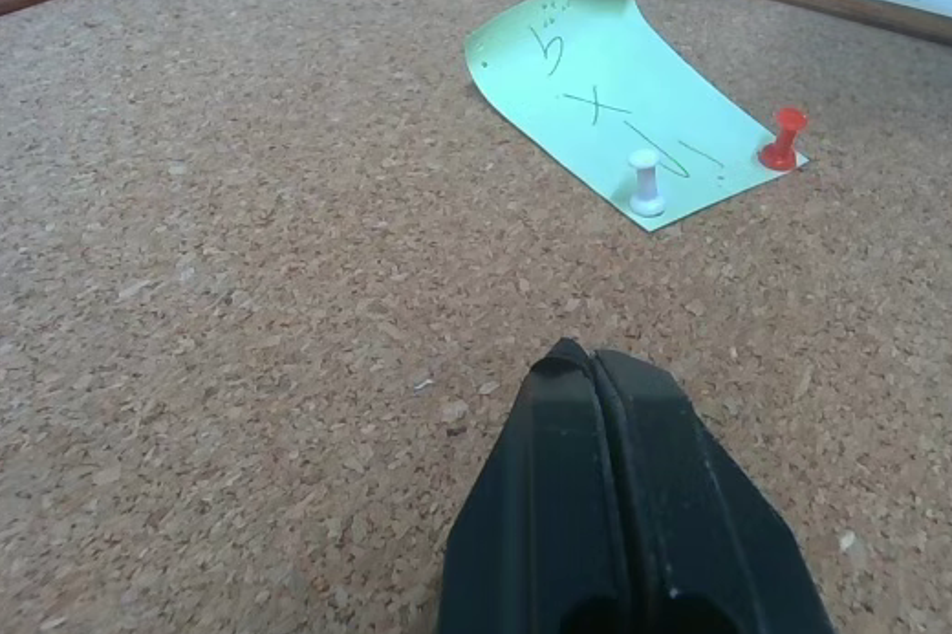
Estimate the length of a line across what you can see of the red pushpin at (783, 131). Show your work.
Real size ≈ 1.4 cm
Endpoints: (776, 168), (789, 107)
Size in the image = √((789 - 776)² + (168 - 107)²) = 62 px
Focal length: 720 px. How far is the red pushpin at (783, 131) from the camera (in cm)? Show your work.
Depth = focal length · real size / size in the image = 720 · 1.4 / 62 = 16.3 cm
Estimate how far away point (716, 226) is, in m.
0.146
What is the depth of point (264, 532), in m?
0.093
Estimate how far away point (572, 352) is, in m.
0.103
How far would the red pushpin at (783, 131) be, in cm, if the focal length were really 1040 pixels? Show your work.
Depth = focal length · real size / size in the image = 1040 · 1.4 / 62 = 23.5 cm
